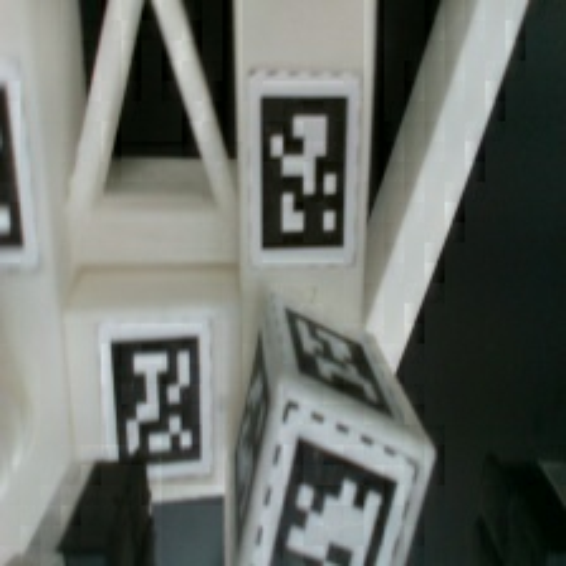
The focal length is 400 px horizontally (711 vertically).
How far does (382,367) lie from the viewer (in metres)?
0.10

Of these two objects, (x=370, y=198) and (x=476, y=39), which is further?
(x=370, y=198)

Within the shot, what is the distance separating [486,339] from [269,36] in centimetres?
18.5

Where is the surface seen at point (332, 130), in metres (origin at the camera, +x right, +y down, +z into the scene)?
(0.011, -0.020, 0.094)

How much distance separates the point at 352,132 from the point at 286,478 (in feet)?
0.16

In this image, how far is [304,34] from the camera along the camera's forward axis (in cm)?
8.9

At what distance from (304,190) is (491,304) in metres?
0.17

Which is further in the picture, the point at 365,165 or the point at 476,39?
the point at 476,39

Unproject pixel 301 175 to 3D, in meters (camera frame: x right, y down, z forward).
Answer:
(0.004, -0.014, 0.095)

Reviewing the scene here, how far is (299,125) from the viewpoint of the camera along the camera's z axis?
3.66 inches

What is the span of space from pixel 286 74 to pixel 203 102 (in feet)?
0.07

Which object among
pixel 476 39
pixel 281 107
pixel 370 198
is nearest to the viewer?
pixel 281 107

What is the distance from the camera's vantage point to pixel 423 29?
0.620ft

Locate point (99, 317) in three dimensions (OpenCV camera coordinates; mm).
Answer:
(-44, 5, 95)

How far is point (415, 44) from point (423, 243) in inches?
2.14

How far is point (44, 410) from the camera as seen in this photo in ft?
0.32

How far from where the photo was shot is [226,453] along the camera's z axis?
107mm

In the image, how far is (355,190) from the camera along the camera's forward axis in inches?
3.86

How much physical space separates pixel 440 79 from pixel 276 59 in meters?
0.11

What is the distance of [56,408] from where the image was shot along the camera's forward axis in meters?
0.10

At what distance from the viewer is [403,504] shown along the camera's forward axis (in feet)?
0.26

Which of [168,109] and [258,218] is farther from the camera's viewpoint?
[168,109]

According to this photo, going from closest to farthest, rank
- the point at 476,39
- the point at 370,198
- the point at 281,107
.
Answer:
the point at 281,107, the point at 476,39, the point at 370,198
